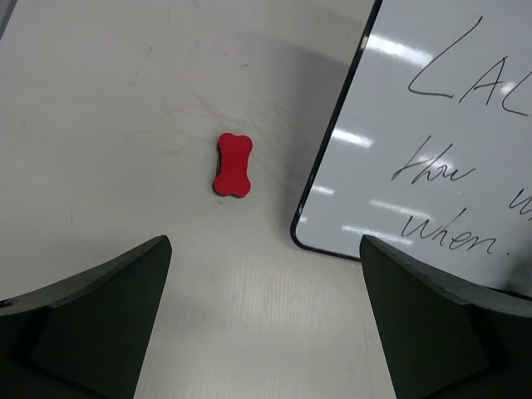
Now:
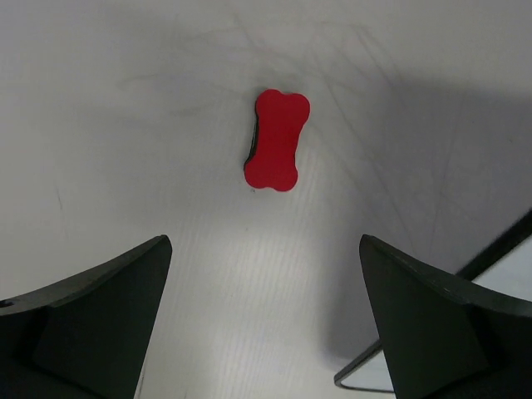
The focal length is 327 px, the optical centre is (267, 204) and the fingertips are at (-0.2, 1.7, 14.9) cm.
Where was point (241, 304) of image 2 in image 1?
[219, 295]
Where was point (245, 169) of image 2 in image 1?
[214, 185]
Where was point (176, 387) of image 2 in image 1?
[163, 391]
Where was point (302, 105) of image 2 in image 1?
[247, 142]
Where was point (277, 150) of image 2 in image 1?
[234, 169]
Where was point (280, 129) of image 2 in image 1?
[235, 155]
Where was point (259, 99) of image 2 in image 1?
[220, 138]
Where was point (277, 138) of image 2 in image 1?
[234, 161]
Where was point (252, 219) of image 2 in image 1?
[221, 222]
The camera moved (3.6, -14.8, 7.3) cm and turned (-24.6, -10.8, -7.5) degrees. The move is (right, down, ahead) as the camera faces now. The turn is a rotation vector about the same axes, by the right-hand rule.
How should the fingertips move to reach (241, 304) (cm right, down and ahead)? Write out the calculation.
In image 1: (219, 295)
Lens distortion: small
Without the rotation = (219, 295) rotated by (24.6, 10.8, 7.5) degrees = (280, 149)
Shift in y = 149 - 304 = -155 px
Pixels from centre = 149 - 204 = -55 px
Depth = (focal length * move down - pixels from centre * move ahead) / shift = (327 * (-14.8) - (-55) * 7.3) / (-155) = (-4839.6 - (-401.5)) / (-155) = -4438.1 / (-155) = 28.6 cm
Right of the camera = (x - centre x) * depth / focal length = (241 - 267) * 28.6 / 327 = -2.3 cm
Down from the camera = (y - centre y) * depth / focal length = (304 - 204) * 28.6 / 327 = 8.7 cm
From the fingertips = (right, down, depth) - fingertips = (-2.3, 8.7, 28.6) - (-0.2, 1.7, 14.9) = (-2.1, 7.0, 13.7) cm
Between the fingers? no
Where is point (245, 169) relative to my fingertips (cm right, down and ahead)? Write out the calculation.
In image 1: (214, 185)
Lens distortion: small
Without the rotation = (214, 185) rotated by (24.6, 10.8, 7.5) degrees = (287, 28)
Shift in y = 28 - 169 = -141 px
Pixels from centre = 28 - 204 = -176 px
Depth = (focal length * move down - pixels from centre * move ahead) / shift = (327 * (-14.8) - (-176) * 7.3) / (-141) = (-4839.6 - (-1284.8)) / (-141) = -3554.8 / (-141) = 25.2 cm
Right of the camera = (x - centre x) * depth / focal length = (245 - 267) * 25.2 / 327 = -1.7 cm
Down from the camera = (y - centre y) * depth / focal length = (169 - 204) * 25.2 / 327 = -2.7 cm
From the fingertips = (right, down, depth) - fingertips = (-1.7, -2.7, 25.2) - (-0.2, 1.7, 14.9) = (-1.5, -4.4, 10.3) cm
Between the fingers? no
